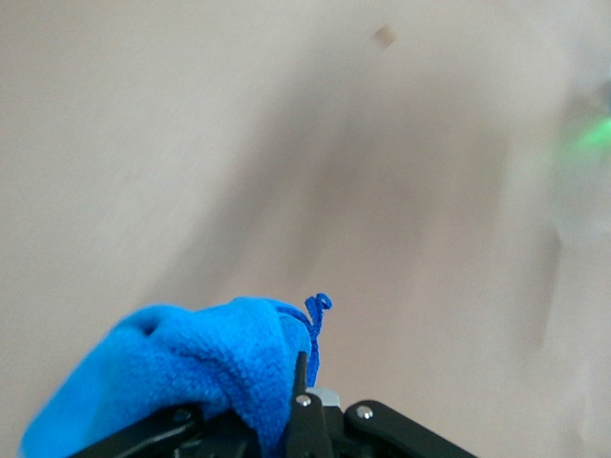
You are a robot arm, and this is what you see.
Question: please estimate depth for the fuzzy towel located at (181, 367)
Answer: 10.1 cm.

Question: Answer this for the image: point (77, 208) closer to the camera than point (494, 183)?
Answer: Yes.

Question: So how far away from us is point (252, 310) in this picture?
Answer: 11.6 cm.

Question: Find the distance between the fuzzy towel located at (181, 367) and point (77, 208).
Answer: 25.0 cm.

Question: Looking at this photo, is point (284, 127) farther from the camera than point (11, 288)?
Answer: Yes.

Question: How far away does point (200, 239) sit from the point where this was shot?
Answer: 33.2 cm.

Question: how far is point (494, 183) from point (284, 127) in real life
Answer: 32.5 cm.

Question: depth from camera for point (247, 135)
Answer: 37.2 cm.

